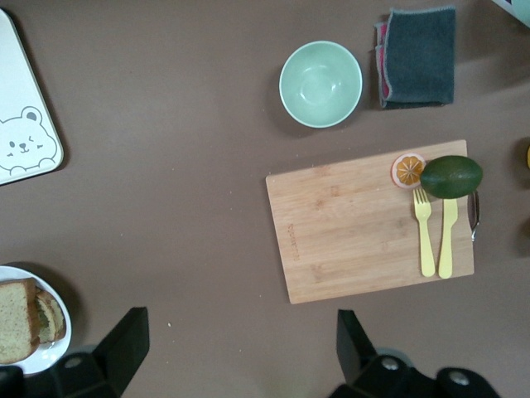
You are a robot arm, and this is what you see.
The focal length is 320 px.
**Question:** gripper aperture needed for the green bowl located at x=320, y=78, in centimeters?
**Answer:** That'd be about 11.9 centimeters.

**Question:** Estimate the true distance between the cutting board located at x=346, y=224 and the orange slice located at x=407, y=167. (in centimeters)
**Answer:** About 13.5 centimeters.

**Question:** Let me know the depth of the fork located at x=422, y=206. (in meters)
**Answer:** I'd say 0.529 meters.

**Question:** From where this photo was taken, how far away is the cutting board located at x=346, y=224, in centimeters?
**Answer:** Roughly 54.9 centimeters.

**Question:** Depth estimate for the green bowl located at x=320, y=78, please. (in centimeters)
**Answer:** About 49.7 centimeters.

